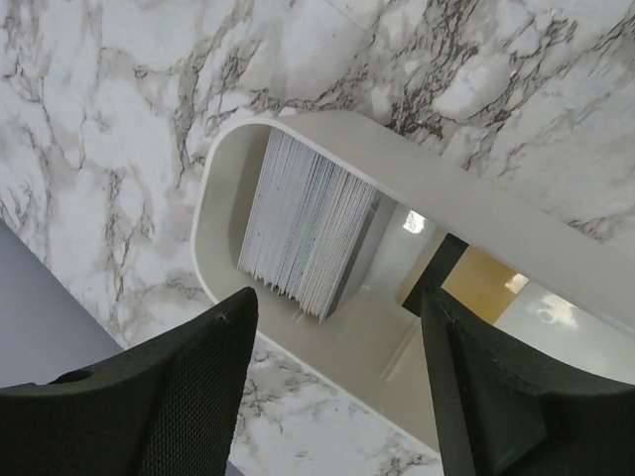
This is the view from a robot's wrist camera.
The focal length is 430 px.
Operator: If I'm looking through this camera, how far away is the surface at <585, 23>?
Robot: approx. 17.1 centimeters
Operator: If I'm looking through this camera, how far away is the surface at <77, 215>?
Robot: approx. 39.6 centimeters
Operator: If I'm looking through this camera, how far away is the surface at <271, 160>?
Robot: approx. 20.2 centimeters
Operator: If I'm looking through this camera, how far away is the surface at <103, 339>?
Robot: approx. 45.2 centimeters
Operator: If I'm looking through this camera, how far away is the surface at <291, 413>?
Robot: approx. 34.5 centimeters
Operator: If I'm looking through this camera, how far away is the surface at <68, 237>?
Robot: approx. 41.5 centimeters
